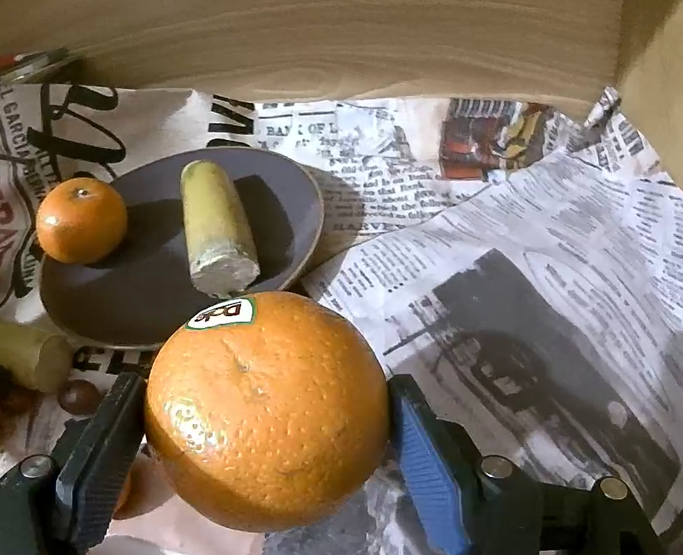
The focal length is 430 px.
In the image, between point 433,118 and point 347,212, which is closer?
point 347,212

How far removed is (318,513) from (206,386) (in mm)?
40

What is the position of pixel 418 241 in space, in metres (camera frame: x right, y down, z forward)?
(0.048, -0.022, 0.263)

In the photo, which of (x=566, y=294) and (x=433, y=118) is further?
(x=433, y=118)

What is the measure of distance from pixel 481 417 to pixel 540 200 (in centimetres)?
19.0

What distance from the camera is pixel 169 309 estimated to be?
228 millimetres

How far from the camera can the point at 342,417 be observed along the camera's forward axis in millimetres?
91

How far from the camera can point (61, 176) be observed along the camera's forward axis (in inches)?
11.82

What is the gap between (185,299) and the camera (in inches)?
9.18

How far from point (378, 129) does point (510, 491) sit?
0.329 metres

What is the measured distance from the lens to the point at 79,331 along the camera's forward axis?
0.200m

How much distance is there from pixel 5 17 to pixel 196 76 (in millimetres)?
228

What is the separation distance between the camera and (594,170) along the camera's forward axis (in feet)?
1.053

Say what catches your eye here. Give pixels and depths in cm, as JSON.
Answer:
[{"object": "mandarin", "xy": [81, 219], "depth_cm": 23.0}, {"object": "sticker", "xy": [222, 315], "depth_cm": 10.4}, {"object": "dark plate", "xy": [135, 301], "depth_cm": 23.3}]

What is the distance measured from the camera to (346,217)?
0.950ft

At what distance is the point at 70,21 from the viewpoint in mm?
292

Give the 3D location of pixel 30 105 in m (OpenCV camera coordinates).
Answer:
(-0.238, -0.139, 0.253)

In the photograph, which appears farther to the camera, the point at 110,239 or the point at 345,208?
the point at 345,208
